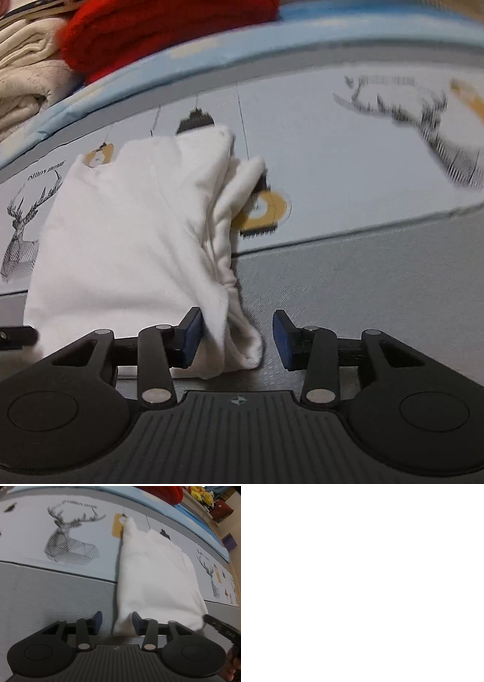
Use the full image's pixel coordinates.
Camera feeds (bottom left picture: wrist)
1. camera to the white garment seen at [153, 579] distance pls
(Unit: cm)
18.6 centimetres
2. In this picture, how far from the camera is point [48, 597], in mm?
174 millimetres
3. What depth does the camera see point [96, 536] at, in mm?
251 millimetres
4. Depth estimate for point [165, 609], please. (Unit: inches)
7.2 inches
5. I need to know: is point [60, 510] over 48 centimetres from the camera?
nope
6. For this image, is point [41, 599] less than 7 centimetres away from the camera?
nope
